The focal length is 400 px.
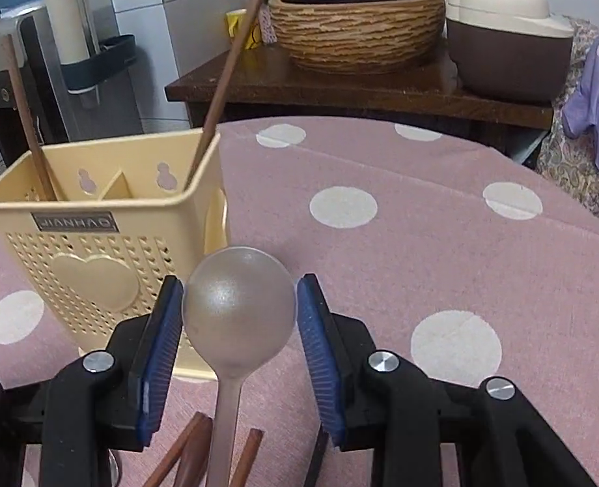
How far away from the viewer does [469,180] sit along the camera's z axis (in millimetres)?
419

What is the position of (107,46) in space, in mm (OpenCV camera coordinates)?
(-410, -420, 716)

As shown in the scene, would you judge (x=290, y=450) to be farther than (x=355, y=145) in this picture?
No

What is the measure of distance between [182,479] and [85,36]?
776mm

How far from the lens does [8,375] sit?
10.09 inches

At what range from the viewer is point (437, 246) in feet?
1.145

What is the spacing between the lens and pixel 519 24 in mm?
462

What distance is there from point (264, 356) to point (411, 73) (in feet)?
2.345

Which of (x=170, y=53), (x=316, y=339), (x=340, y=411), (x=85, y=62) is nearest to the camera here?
(x=340, y=411)

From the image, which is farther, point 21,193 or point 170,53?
point 170,53

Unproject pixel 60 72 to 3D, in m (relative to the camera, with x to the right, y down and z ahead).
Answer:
(-0.502, -0.352, 0.679)

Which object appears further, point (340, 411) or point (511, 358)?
point (511, 358)

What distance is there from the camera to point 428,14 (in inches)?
24.70

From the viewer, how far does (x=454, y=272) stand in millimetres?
322

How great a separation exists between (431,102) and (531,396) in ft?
1.718

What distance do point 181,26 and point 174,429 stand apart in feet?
2.853

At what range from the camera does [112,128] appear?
34.83 inches

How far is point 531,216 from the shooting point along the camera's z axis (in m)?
0.363

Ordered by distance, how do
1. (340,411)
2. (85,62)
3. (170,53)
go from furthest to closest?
(170,53) → (85,62) → (340,411)

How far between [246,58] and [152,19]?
0.250 m

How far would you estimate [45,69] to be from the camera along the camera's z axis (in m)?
0.645

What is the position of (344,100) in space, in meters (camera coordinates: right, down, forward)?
(0.085, -0.249, 0.676)

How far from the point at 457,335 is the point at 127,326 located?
247 millimetres
